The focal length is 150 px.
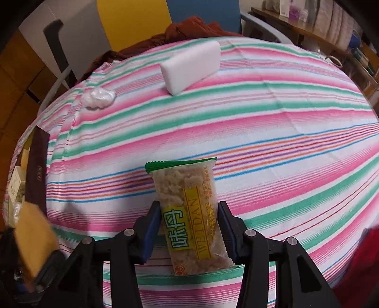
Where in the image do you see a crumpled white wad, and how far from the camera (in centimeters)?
[99, 97], 19.1 centimeters

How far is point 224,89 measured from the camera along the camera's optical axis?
0.19 metres

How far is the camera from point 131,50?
0.52m

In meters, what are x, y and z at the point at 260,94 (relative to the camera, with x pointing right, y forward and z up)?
(0.106, 0.180, 0.107)

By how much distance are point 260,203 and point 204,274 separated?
90 mm

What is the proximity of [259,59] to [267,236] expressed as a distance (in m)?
0.31

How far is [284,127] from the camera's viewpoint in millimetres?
156

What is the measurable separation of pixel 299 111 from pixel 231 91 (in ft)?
0.36

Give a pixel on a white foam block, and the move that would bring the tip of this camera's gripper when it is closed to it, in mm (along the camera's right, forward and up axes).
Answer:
(191, 67), offset (3, 43, 175)

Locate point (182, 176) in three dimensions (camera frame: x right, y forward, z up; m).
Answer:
(-0.005, 0.110, -0.008)

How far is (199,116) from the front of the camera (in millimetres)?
179

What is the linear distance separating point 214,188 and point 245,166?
5.7cm

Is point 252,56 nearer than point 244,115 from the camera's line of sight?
No

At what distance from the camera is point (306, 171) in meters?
0.13

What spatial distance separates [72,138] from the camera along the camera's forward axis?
201 mm

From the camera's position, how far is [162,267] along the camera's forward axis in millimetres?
120

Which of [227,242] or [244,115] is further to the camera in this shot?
[244,115]

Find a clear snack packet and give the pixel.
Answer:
(191,213)

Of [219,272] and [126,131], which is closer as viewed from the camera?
[219,272]

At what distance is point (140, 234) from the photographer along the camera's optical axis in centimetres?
7.7
